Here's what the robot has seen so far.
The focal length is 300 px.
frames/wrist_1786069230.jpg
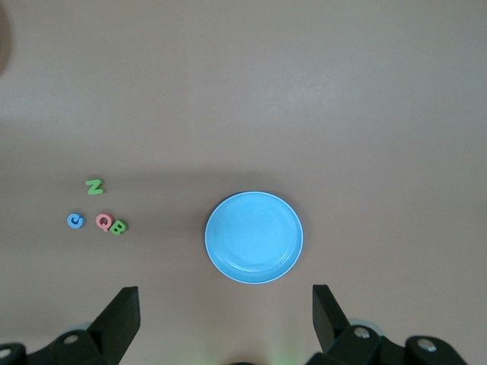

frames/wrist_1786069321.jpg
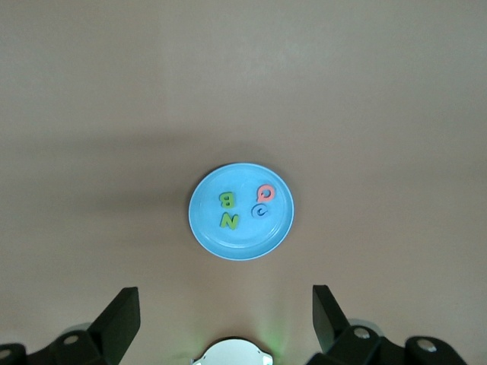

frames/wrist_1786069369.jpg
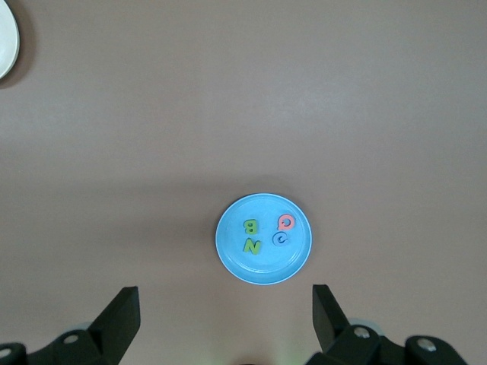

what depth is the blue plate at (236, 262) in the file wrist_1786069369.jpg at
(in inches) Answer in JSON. {"answer_in": 24.9}
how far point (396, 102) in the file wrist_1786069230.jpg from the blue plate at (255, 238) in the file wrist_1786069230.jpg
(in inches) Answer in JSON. {"answer_in": 15.2}
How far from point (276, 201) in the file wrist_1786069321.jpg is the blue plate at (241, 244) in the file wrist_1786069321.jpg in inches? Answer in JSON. {"answer_in": 4.5}
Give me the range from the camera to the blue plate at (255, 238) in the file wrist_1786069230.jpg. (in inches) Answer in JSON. {"answer_in": 24.2}
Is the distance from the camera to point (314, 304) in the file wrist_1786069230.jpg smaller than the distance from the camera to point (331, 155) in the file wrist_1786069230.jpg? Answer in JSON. {"answer": true}
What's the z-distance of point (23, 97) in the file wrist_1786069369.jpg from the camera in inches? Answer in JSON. {"answer_in": 23.4}
